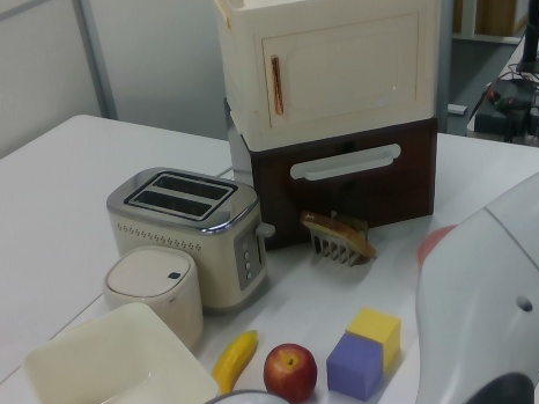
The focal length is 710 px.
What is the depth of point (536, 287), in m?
0.454
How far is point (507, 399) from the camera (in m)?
0.441
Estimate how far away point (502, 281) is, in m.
0.458
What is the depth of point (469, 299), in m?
0.463
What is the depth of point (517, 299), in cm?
45.4
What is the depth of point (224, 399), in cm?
54.9
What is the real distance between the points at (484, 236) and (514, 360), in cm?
8.3
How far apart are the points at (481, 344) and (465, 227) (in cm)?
8.7
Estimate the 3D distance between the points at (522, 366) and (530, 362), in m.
0.008
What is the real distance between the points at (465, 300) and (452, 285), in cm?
1.5
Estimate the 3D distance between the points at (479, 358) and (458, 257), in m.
0.071
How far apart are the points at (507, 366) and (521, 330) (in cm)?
2.5
